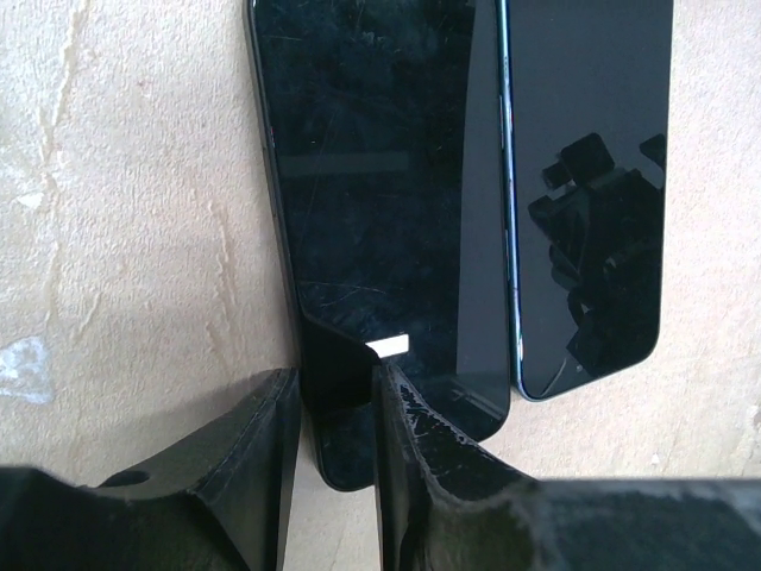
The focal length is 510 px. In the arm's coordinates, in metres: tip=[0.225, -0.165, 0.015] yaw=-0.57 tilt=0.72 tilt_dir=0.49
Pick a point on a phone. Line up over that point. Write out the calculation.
Phone: at (379, 76)
Spot straight below the gripper: (337, 376)
Gap right in the picture ≈ 0.011 m
Gap up in the picture ≈ 0.082 m
Picture right, in the arm's axes = (cos(yaw), sin(yaw)) = (cos(-0.57), sin(-0.57)) = (0.842, -0.540)
Picture up, in the arm's axes = (-sin(yaw), cos(yaw)) = (0.540, 0.842)
Move = gap right × picture right + gap up × picture up = 0.011 × (0.842, -0.540) + 0.082 × (0.540, 0.842) = (0.054, 0.063) m
New position = tip + move = (0.225, -0.165) + (0.054, 0.063) = (0.279, -0.102) m
Length of the move = √(0.054² + 0.063²) = 0.083 m
Lined up before the move (within 0.02 m)? 0.083 ≥ 0.02, so no
